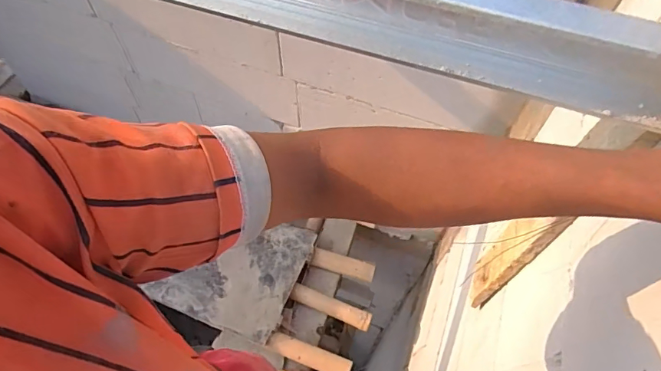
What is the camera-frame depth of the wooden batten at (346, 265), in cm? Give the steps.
Opposite edges: (311, 256), (373, 274)
Actual size parallel to the image plane ≈ 22.0 cm
Apparent size = √((373 - 311)² + (274 - 256)²) = 65 px
Focal length ≈ 440 px
Distance from the camera = focal length · actual size / apparent size = 440 · 22.0 / 65 = 148.9 cm
